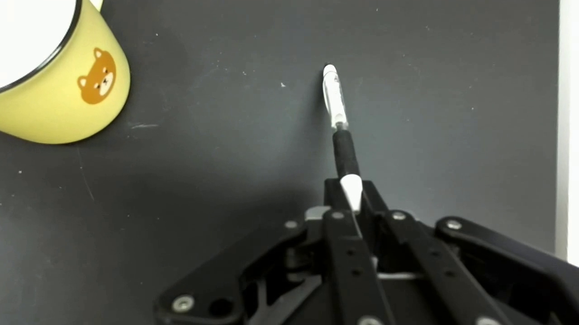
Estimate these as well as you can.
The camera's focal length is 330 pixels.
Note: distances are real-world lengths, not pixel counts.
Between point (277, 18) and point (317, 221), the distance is 0.184 metres.
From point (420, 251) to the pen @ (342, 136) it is 0.099 metres.
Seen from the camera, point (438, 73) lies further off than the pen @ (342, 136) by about 0.075 metres.
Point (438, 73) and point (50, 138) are 0.274 metres apart.
